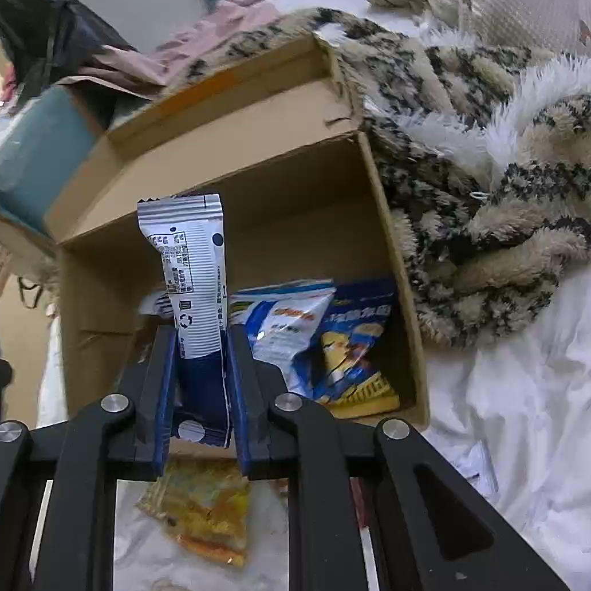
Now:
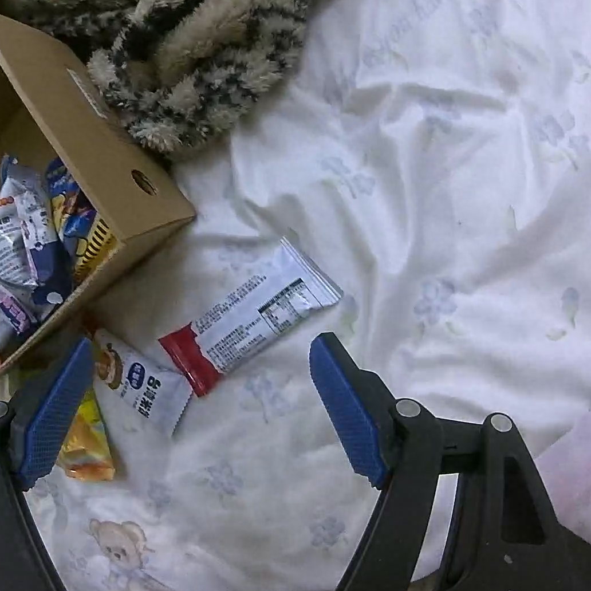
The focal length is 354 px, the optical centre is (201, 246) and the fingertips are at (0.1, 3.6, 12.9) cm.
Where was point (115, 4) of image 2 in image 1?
[433, 180]
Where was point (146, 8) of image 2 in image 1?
[484, 230]
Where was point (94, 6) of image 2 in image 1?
[415, 169]
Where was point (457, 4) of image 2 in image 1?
out of view
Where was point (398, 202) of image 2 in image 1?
[554, 444]
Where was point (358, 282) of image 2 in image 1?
[508, 488]
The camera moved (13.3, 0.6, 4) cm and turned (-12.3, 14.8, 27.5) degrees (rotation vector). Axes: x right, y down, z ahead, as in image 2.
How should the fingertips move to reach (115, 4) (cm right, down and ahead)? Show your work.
Match in image 1: (433, 180)
Lens distortion: too large to triangulate
Depth ≈ 21.4 cm
Right of the camera ≈ -6.4 cm
Down from the camera ≈ -18.1 cm
From the fingertips = (right, down, depth) - fingertips = (-6.4, -18.1, 21.4) - (0.1, 3.6, 12.9) = (-6.5, -21.7, 8.5) cm
Between the fingers? no
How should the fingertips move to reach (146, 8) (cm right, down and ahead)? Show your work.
Match in image 1: (484, 230)
Lens distortion: too large to triangulate
Depth ≈ 16.1 cm
Right of the camera ≈ -3.0 cm
Down from the camera ≈ -13.1 cm
From the fingertips = (right, down, depth) - fingertips = (-3.0, -13.1, 16.1) - (0.1, 3.6, 12.9) = (-3.1, -16.7, 3.2) cm
Between the fingers? no
